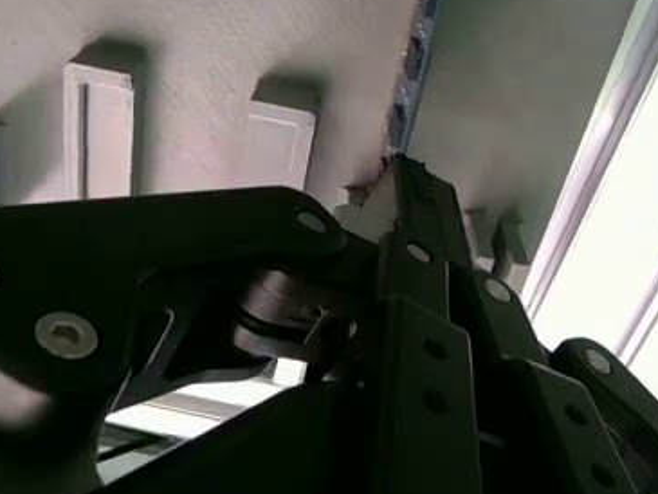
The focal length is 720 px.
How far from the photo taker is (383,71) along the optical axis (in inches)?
7.44

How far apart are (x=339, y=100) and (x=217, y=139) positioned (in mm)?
37

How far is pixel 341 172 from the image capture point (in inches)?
8.09

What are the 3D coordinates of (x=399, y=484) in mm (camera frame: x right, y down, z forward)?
(7, 24, 71)

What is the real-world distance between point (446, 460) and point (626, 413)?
0.161 feet

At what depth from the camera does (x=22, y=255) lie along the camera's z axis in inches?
3.35

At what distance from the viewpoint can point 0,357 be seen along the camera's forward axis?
0.07 m

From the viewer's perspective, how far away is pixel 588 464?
0.278 feet

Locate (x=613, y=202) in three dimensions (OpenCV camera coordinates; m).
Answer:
(0.085, -0.013, 0.210)

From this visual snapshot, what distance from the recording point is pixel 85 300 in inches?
3.27

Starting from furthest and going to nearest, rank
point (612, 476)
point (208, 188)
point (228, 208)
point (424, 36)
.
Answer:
point (208, 188) → point (424, 36) → point (228, 208) → point (612, 476)

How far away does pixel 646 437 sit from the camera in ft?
0.35

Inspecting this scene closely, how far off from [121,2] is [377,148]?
0.08 meters

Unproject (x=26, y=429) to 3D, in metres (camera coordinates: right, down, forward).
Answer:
(-0.031, 0.019, 0.073)

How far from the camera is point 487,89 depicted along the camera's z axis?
190mm

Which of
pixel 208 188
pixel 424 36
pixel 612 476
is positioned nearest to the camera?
pixel 612 476

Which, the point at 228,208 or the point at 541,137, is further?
the point at 541,137

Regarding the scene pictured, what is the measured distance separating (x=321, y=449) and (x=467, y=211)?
13.9cm

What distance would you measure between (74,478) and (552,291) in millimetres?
182

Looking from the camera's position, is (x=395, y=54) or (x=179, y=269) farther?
(x=395, y=54)

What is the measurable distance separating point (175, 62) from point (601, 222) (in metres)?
0.13

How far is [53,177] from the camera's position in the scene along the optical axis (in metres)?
0.21

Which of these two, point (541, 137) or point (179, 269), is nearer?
point (179, 269)
